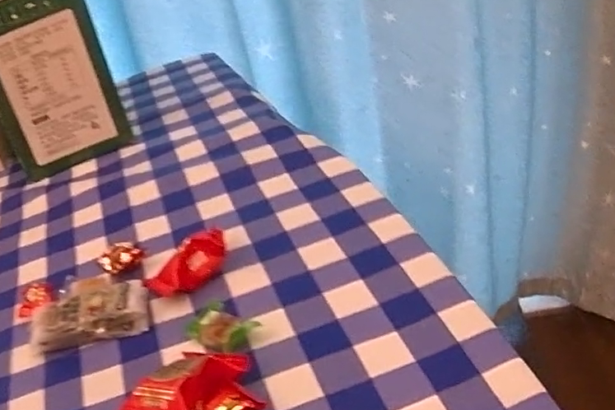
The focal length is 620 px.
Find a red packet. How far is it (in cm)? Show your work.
Pixel: (198, 257)
Opposite edges: (164, 296), (222, 232)
Apparent span = sqrt((222 - 164)**2 + (296 - 232)**2) = 86 px
Actual span ~ 6.1 cm
Depth = focal length * actual span / apparent span = 620 * 6.1 / 86 = 44.0 cm
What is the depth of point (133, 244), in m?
0.50
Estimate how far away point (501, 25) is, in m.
0.84
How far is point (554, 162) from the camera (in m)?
1.04
